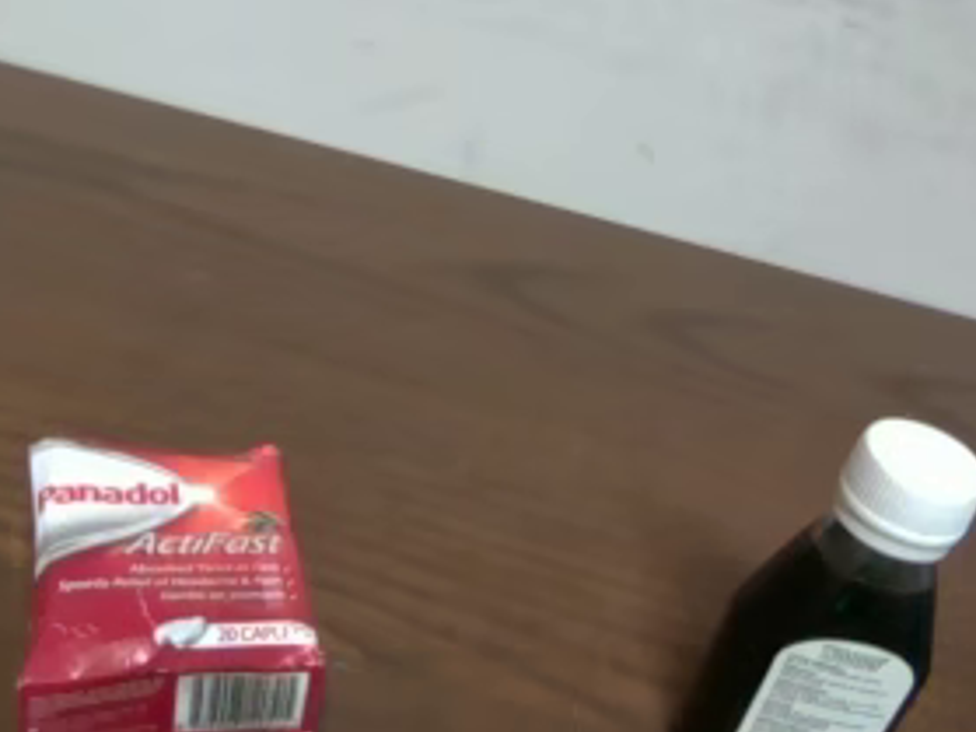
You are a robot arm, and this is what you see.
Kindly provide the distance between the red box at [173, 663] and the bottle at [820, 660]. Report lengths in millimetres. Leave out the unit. 155
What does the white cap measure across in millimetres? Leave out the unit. 30
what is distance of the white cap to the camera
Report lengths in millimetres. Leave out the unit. 255
